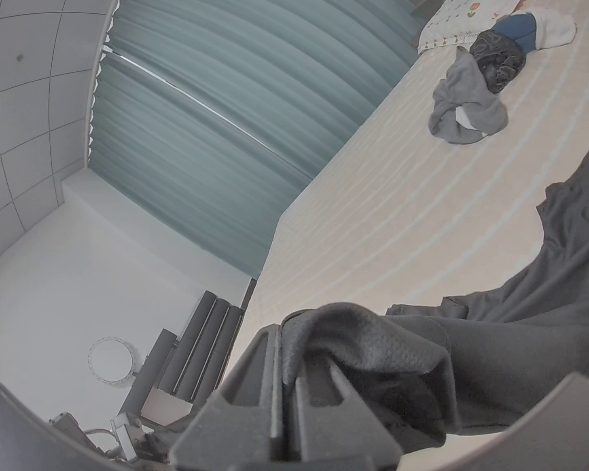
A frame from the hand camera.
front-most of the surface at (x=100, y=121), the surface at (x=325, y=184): surface at (x=325, y=184)
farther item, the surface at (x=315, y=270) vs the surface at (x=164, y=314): surface at (x=164, y=314)
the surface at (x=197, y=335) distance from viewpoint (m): 1.99
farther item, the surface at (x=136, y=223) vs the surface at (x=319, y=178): surface at (x=136, y=223)
